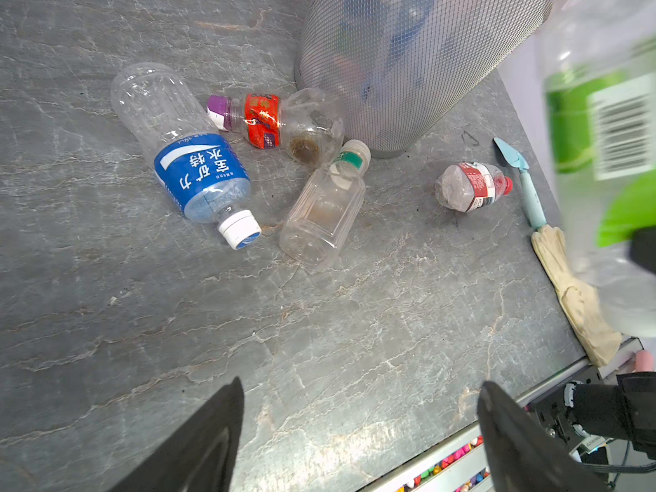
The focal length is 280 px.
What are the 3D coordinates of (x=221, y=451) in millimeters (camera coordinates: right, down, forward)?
(-31, 57, 87)

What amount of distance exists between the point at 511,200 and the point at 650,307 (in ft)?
1.495

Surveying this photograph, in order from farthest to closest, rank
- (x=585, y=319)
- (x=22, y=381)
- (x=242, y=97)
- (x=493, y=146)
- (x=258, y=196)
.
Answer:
(x=493, y=146) > (x=585, y=319) > (x=242, y=97) > (x=258, y=196) > (x=22, y=381)

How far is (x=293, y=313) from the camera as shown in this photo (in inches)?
11.40

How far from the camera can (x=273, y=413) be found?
255 millimetres

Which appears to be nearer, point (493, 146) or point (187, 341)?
point (187, 341)

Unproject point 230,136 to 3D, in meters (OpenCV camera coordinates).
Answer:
(-0.110, -0.119, 0.332)

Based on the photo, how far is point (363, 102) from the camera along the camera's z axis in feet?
1.064

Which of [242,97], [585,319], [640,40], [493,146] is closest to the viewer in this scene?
[640,40]

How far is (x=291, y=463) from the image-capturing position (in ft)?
0.810

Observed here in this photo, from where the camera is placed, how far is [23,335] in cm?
21.7

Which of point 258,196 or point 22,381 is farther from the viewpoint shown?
point 258,196

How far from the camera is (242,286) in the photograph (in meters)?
0.280

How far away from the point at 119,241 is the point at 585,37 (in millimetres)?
322

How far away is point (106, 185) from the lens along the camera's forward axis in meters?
0.267

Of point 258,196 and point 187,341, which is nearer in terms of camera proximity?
point 187,341

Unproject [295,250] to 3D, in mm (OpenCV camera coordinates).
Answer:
(-32, 4, 293)

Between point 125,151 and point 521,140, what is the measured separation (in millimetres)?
743

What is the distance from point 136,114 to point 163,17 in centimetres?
18.9

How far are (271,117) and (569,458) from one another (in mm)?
314

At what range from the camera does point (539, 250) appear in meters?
0.480

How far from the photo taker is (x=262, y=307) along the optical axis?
0.281m

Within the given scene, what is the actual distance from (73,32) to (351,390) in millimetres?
438
